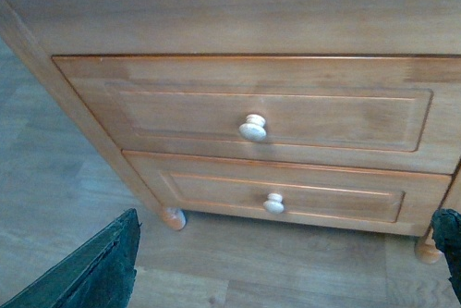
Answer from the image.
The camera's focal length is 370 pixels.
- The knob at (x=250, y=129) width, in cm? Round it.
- Roughly 2 cm
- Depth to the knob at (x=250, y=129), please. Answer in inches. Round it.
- Roughly 13 in
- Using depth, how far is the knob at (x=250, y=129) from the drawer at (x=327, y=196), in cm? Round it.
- Roughly 16 cm
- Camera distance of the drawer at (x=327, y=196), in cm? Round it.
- Roughly 43 cm
